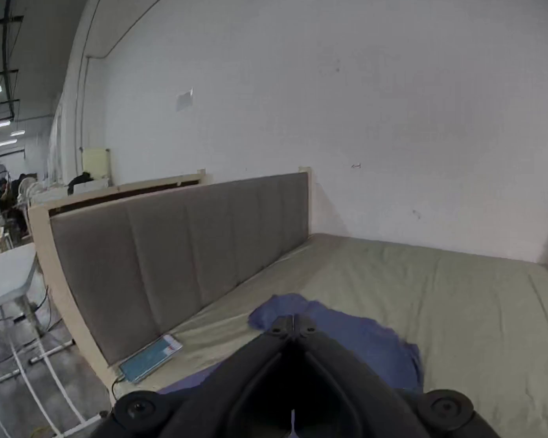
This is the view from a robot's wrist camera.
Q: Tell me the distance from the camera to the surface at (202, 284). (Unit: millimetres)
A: The depth is 608 mm.
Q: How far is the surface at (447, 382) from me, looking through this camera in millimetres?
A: About 276 mm from the camera.
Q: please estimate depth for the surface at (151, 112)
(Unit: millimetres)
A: I'd say 1946 mm.
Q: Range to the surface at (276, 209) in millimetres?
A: 921 mm.
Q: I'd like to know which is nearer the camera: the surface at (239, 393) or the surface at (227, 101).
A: The surface at (239, 393), by the look of it.
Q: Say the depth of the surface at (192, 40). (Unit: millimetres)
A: Around 1479 mm.
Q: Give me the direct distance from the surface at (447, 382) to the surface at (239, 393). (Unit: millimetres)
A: roughly 505 mm
